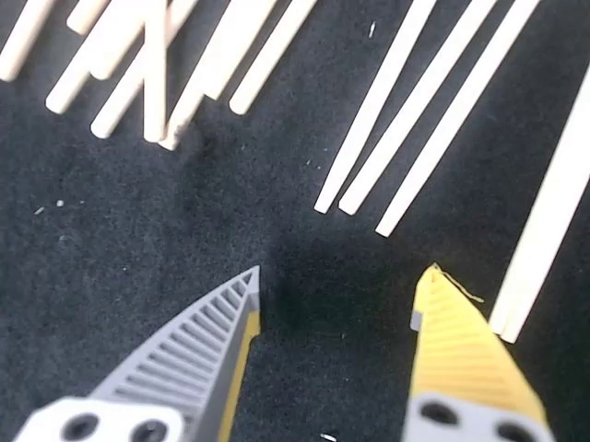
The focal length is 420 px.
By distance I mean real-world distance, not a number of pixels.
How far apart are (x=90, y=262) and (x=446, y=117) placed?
12.2cm

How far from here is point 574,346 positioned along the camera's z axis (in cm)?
13.4

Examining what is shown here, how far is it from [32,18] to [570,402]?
0.209 m

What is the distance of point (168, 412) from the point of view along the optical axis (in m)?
0.073

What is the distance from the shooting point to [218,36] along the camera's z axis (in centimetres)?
12.6

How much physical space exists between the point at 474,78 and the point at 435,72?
0.45 inches

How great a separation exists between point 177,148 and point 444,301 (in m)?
0.091

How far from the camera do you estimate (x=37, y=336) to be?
0.466ft

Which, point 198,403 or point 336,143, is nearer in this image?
point 198,403

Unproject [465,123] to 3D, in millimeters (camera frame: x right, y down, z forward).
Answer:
(55, -28, 129)

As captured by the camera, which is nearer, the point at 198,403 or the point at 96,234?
the point at 198,403

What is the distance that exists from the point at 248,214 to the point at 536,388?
11.0 centimetres

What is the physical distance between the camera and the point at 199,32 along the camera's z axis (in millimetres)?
130

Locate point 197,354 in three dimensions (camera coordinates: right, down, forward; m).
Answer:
(-0.019, 0.031, 0.092)

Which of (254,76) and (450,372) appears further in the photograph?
(254,76)

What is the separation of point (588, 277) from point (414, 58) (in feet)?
0.288

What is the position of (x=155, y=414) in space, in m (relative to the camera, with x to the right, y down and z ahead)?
(-0.022, 0.034, 0.072)

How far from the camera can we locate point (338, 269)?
13.6cm

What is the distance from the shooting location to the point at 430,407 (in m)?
0.074

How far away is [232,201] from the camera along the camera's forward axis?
0.442 feet

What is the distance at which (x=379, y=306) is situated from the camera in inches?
5.36
